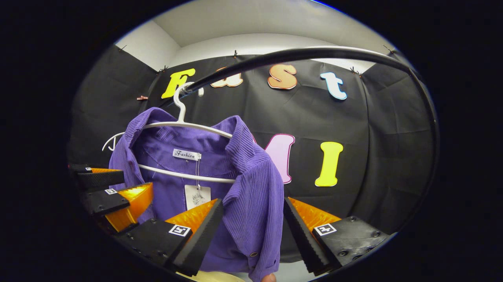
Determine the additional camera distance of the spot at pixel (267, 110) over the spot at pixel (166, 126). Roughly 0.490 m.
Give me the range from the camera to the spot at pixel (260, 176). Roughly 0.197 m.
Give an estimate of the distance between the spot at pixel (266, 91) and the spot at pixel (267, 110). Roughly 0.145 m.
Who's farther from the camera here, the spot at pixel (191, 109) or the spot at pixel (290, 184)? The spot at pixel (191, 109).
